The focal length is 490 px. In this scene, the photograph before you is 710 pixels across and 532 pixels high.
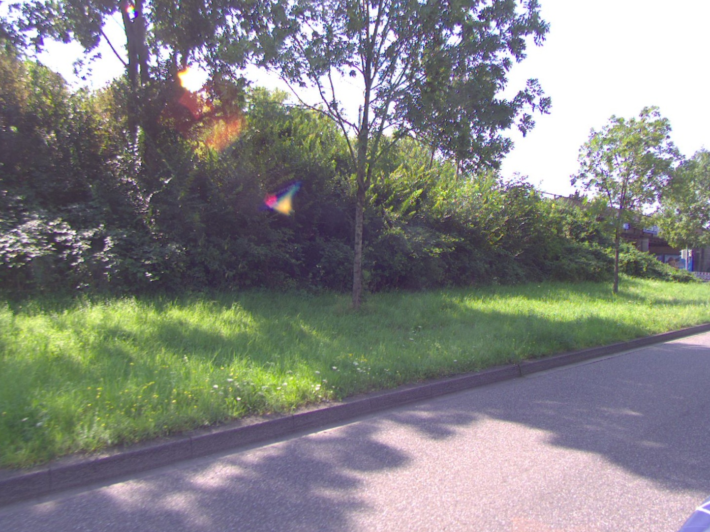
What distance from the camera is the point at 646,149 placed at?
22428 millimetres

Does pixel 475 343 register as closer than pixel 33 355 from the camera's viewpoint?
No

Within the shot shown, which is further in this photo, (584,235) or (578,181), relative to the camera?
(584,235)

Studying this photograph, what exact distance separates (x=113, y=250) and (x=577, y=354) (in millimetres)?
9509

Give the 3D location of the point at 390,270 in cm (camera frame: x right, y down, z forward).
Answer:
(104, 12, 1437)

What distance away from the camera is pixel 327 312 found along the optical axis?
10.3m

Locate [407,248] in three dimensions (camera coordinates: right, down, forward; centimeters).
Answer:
(158, -51, 1499)

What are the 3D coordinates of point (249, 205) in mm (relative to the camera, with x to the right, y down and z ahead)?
(-2829, -1562, 12887)

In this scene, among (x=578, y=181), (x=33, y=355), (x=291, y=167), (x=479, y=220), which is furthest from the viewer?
(x=578, y=181)

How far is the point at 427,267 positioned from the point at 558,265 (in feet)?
33.0

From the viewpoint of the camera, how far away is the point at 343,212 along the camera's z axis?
1553cm

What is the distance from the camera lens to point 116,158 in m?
13.9

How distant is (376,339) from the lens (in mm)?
8260

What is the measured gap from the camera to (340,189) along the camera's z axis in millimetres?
15446

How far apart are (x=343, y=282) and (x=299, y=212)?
92.6 inches

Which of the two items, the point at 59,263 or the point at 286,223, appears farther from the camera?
the point at 286,223

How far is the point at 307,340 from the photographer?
7.72 meters

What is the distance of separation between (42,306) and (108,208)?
3.37m

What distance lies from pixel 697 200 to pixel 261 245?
93.9 ft

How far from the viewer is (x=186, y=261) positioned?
36.4 ft

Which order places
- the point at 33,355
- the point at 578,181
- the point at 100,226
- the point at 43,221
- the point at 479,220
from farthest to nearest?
1. the point at 578,181
2. the point at 479,220
3. the point at 100,226
4. the point at 43,221
5. the point at 33,355

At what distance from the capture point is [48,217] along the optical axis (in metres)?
10.3

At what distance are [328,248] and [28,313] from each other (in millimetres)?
7680
